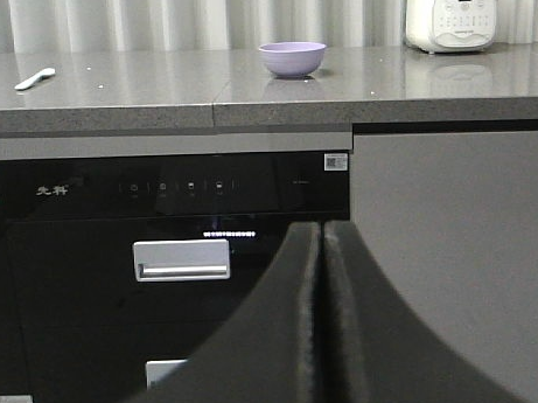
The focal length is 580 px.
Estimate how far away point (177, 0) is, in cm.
151.4
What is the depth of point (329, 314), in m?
0.10
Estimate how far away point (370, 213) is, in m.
0.98
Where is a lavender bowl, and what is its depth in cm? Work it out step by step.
Pixel: (286, 58)
Endpoints: (263, 59), (321, 59)
Apparent size = 321 - 263 = 58 px
Real size ≈ 11.1 cm
Distance from the camera = focal length × real size / apparent size = 580 × 11.1 / 58 = 111.0 cm
